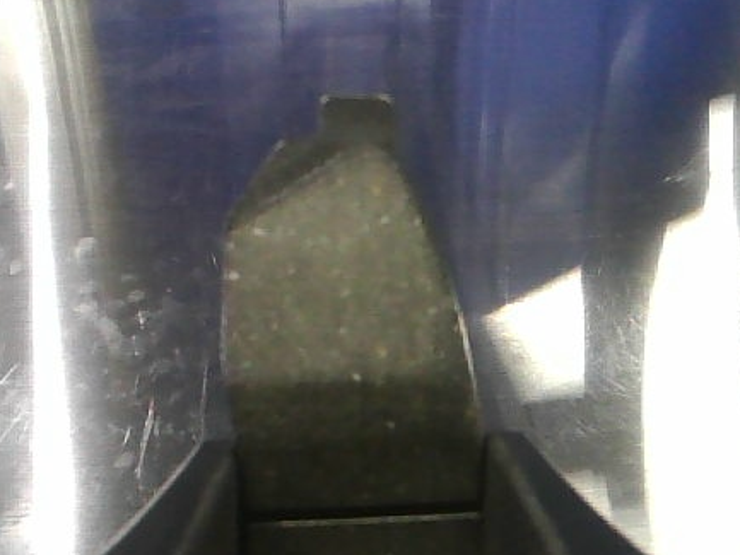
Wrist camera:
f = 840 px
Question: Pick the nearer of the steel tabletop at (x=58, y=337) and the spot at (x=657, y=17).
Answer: steel tabletop at (x=58, y=337)

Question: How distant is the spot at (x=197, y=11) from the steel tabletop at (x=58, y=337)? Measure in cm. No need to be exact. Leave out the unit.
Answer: 19

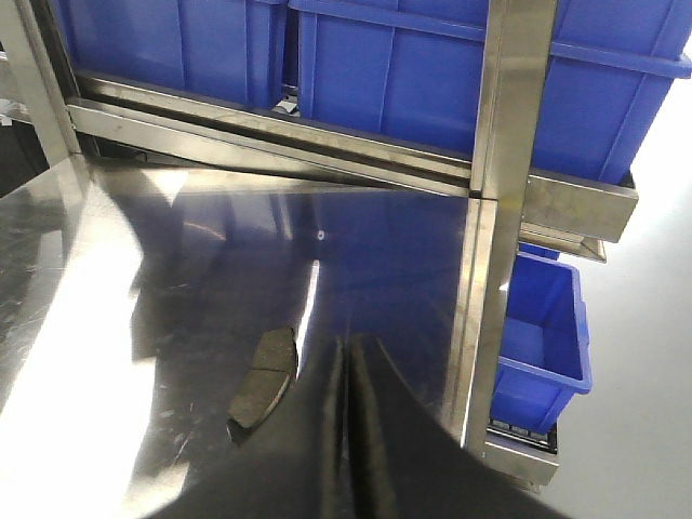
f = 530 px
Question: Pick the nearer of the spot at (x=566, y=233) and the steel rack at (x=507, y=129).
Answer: steel rack at (x=507, y=129)

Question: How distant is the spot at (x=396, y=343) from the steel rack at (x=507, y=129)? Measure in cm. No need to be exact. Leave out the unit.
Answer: 28

